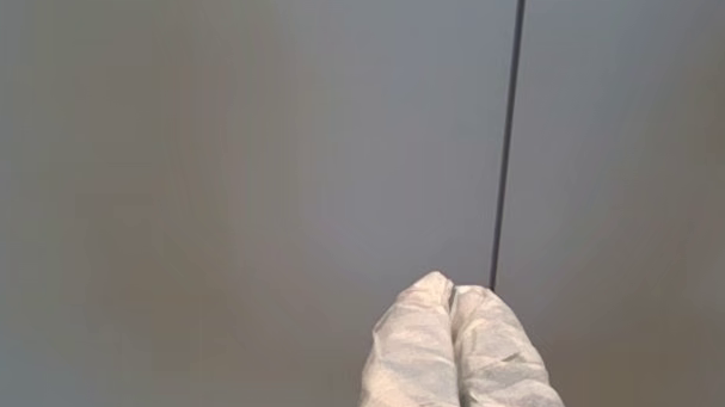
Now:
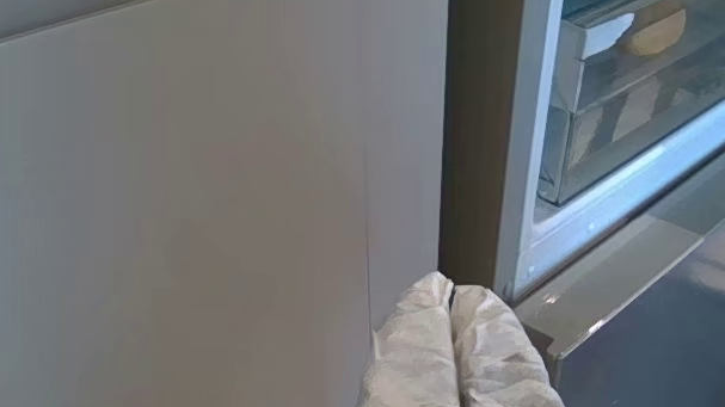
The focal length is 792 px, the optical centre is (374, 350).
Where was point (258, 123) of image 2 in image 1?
[715, 37]
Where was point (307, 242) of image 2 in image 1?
[709, 155]
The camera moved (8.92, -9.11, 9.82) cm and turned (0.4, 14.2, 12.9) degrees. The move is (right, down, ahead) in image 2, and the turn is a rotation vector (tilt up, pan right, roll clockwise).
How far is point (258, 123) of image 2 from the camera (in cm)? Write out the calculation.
Match in image 1: (715, 37)
Lens distortion: small
Without the rotation = (715, 37) rotated by (-0.4, -14.2, -12.9) degrees = (431, 19)
Parallax in x = 431 - 258 = 173 px
Pixels from centre = 431 - 374 = 57 px
Depth = (focal length × move right - pixels from centre × move ahead) / parallax = (792 × 8.92 - 57 × 9.82) / 173 = (7064.64 - 559.74) / 173 = 6504.9 / 173 = 37.6 cm
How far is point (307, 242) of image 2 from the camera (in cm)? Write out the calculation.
Match in image 1: (709, 155)
Lens distortion: small
Without the rotation = (709, 155) rotated by (-0.4, -14.2, -12.9) degrees = (450, 128)
Parallax in x = 450 - 307 = 143 px
Pixels from centre = 450 - 374 = 76 px
Depth = (focal length × move right - pixels from centre × move ahead) / parallax = (792 × 8.92 - 76 × 9.82) / 143 = (7064.64 - 746.32) / 143 = 6318.32 / 143 = 44.2 cm
